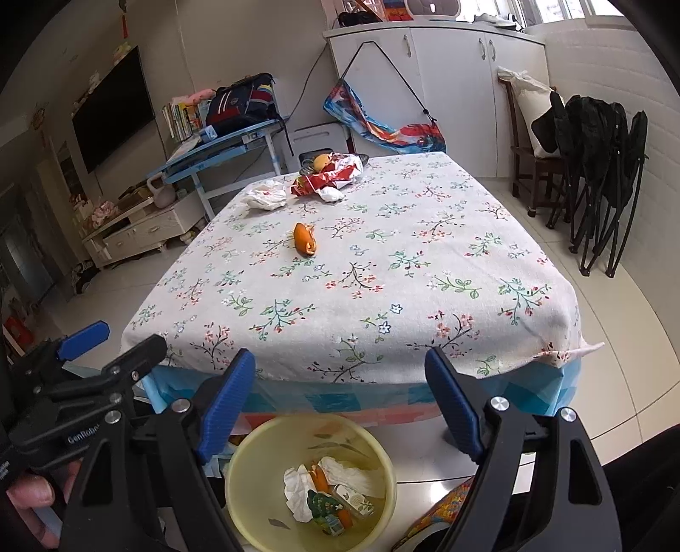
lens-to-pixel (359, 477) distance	37.9 centimeters
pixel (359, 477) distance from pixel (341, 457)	5.5 centimeters
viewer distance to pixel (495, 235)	24.0 centimeters
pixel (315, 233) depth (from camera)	32.9 centimeters
